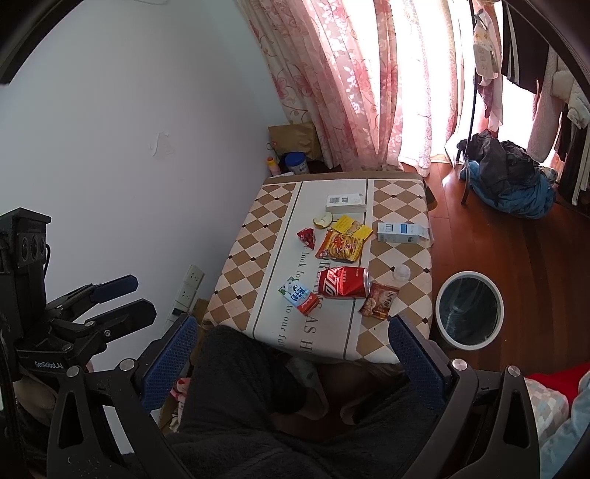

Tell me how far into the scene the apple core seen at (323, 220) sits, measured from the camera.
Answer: about 642 mm
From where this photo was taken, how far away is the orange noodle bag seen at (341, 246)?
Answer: about 565 mm
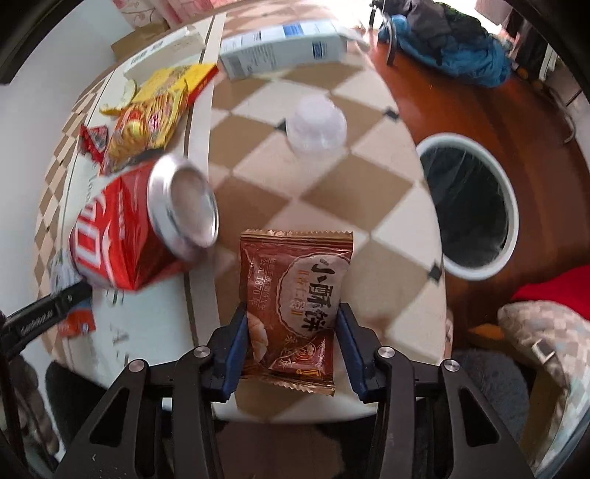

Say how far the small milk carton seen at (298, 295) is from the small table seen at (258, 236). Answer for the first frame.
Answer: about 266 mm
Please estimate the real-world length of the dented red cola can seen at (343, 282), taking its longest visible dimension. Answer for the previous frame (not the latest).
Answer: about 113 mm
